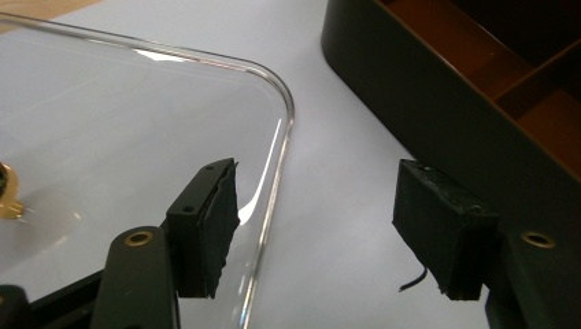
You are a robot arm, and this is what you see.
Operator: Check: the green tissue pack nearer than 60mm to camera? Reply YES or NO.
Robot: not in this picture
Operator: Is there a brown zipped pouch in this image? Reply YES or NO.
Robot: NO
Operator: which one closer to camera, the small brass-coloured knob or the surface at x=145, y=193?
Robot: small brass-coloured knob
